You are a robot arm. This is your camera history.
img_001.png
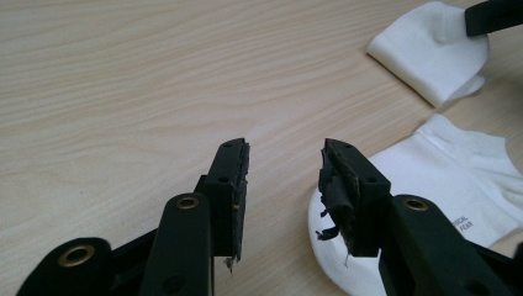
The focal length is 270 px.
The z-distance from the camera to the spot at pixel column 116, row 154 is 14.9 centimetres.
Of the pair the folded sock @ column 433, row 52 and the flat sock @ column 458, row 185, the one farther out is the folded sock.
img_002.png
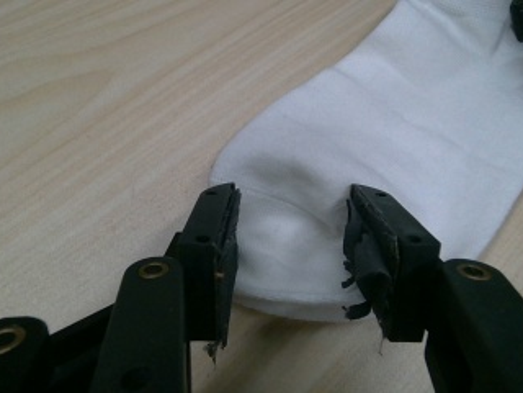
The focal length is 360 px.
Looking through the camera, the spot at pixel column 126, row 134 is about 12.7 centimetres away.
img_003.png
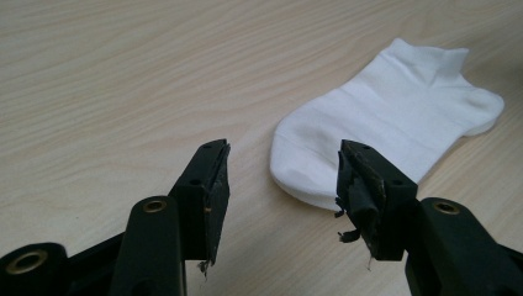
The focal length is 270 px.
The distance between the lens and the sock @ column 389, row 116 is 18.9 centimetres.
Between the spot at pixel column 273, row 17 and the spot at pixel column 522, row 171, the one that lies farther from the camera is the spot at pixel column 273, row 17.
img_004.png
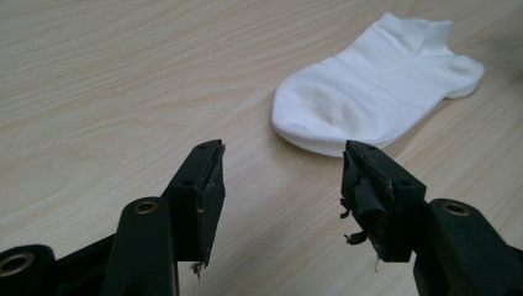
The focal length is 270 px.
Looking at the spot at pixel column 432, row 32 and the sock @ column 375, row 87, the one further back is the spot at pixel column 432, row 32.
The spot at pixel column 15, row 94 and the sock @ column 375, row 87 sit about 24.4 centimetres from each other.
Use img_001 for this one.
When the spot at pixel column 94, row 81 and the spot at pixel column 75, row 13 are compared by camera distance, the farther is the spot at pixel column 75, row 13.
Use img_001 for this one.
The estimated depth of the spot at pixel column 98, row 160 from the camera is 14.5 centimetres.
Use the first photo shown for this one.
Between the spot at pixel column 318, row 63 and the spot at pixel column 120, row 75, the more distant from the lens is the spot at pixel column 318, row 63.
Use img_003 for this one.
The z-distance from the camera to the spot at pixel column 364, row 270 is 13.3 centimetres.
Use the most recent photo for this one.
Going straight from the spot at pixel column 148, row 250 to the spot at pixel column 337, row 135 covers 13.3 centimetres.
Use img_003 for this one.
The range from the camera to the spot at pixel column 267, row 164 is 16.1 centimetres.
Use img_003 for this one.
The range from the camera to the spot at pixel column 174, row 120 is 17.2 centimetres.
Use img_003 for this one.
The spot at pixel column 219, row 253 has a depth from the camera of 13.0 centimetres.
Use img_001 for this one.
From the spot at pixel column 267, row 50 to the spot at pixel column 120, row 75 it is 11.7 centimetres.
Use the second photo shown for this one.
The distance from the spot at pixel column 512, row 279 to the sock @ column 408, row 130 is 5.9 centimetres.
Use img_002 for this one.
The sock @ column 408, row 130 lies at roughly 12.4 centimetres from the camera.
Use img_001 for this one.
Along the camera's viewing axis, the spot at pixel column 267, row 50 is 22.8 centimetres out.
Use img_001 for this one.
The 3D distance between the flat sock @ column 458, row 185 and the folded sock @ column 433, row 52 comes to 12.8 centimetres.
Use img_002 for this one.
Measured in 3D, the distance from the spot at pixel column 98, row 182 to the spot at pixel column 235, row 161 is 4.9 centimetres.
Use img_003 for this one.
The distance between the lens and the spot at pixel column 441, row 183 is 16.6 centimetres.
